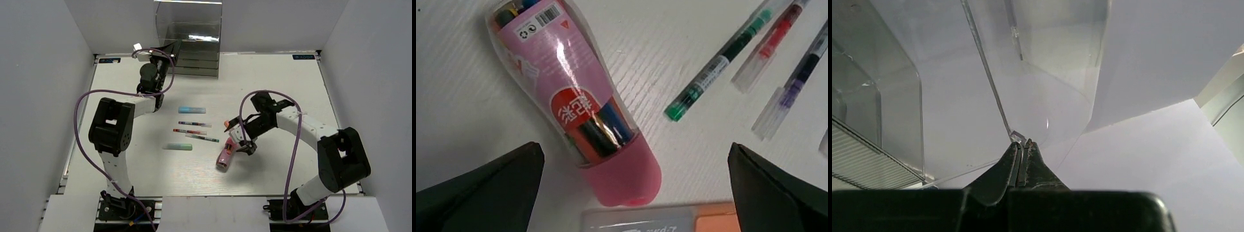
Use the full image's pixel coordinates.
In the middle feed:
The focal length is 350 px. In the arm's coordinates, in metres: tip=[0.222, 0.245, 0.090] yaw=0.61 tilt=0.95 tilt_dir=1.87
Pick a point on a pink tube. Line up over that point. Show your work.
Pink tube: at (579, 108)
Where the gripper would land: (608, 144)
Gap right in the picture ≈ -0.015 m
Gap up in the picture ≈ 0.018 m
Picture right, in the arm's axes = (cos(yaw), sin(yaw)) = (cos(0.61), sin(0.61)) = (0.820, 0.573)
Picture up, in the arm's axes = (-sin(yaw), cos(yaw)) = (-0.573, 0.820)
Move = gap right * picture right + gap up * picture up = -0.015 * (0.820, 0.573) + 0.018 * (-0.573, 0.820) = (-0.023, 0.006) m
Goal = tip + move = (0.222, 0.245) + (-0.023, 0.006) = (0.199, 0.251) m
Length of the move = sqrt((-0.023)^2 + 0.006^2) = 0.024 m
Lined up to begin with (within 0.02 m)? 0.024 >= 0.02, so no
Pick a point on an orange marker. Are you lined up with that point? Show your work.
Orange marker: at (658, 224)
Where the gripper would land: (608, 144)
Gap right in the picture ≈ 0.043 m
Gap up in the picture ≈ -0.057 m
Picture right, in the arm's axes = (cos(yaw), sin(yaw)) = (cos(0.61), sin(0.61)) = (0.820, 0.573)
Picture up, in the arm's axes = (-sin(yaw), cos(yaw)) = (-0.573, 0.820)
Move = gap right * picture right + gap up * picture up = 0.043 * (0.820, 0.573) + (-0.057) * (-0.573, 0.820) = (0.068, -0.022) m
Goal = tip + move = (0.222, 0.245) + (0.068, -0.022) = (0.290, 0.223) m
Length of the move = sqrt(0.068^2 + (-0.022)^2) = 0.071 m
Lined up (within 0.02 m)? 0.071 >= 0.02, so no
